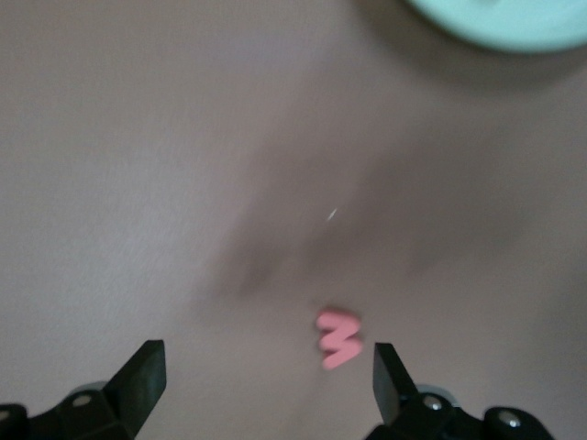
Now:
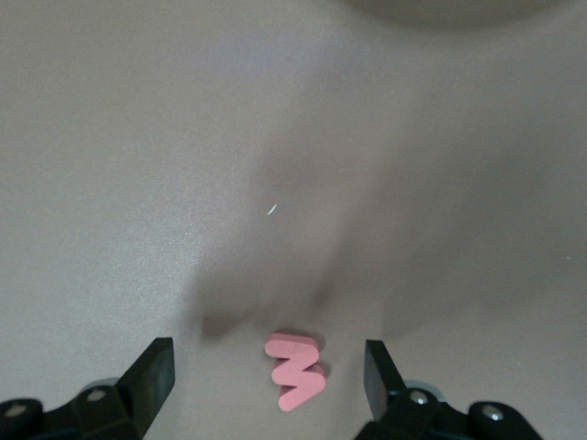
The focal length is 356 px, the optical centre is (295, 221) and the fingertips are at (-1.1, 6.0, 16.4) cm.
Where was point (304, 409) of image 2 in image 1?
[344, 369]
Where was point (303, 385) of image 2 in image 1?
[343, 350]
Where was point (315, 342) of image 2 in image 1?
[354, 318]
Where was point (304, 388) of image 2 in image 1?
[344, 352]
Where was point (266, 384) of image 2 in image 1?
[311, 349]
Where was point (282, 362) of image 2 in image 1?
[329, 333]
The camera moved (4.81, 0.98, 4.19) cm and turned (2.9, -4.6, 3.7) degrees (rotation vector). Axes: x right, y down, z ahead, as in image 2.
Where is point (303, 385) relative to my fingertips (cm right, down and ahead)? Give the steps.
In image 1: (343, 350)
Lens distortion: small
With the camera's turn undone = (343, 350) rotated by (-2.9, 4.6, -3.7) degrees = (383, 368)
Shift in x = 383 - 303 = 80 px
Pixels from centre = 383 - 295 = 88 px
Depth = (focal length * move right - pixels from centre * move ahead) / shift = (356 * 4.81 - 88 * 4.19) / 80 = (1712.36 - 368.72) / 80 = 1343.64 / 80 = 16.8 cm
Right of the camera = (x - centre x) * depth / focal length = (303 - 295) * 16.8 / 356 = 0.4 cm
Down from the camera = (y - centre y) * depth / focal length = (385 - 221) * 16.8 / 356 = 7.7 cm
From the fingertips = (right, down, depth) - fingertips = (0.4, 7.7, 16.8) - (-1.1, 6.0, 16.4) = (1.5, 1.7, 0.4) cm
Between the fingers? no
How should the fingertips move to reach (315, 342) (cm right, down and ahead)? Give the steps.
In image 1: (354, 318)
Lens distortion: small
With the camera's turn undone = (354, 318) rotated by (-2.9, 4.6, -3.7) degrees = (392, 334)
Shift in x = 392 - 315 = 77 px
Pixels from centre = 392 - 295 = 97 px
Depth = (focal length * move right - pixels from centre * move ahead) / shift = (356 * 4.81 - 97 * 4.19) / 77 = (1712.36 - 406.43) / 77 = 1305.93 / 77 = 17.0 cm
Right of the camera = (x - centre x) * depth / focal length = (315 - 295) * 17.0 / 356 = 1.0 cm
Down from the camera = (y - centre y) * depth / focal length = (342 - 221) * 17.0 / 356 = 5.8 cm
From the fingertips = (right, down, depth) - fingertips = (1.0, 5.8, 17.0) - (-1.1, 6.0, 16.4) = (2.1, -0.2, 0.6) cm
Between the fingers? maybe
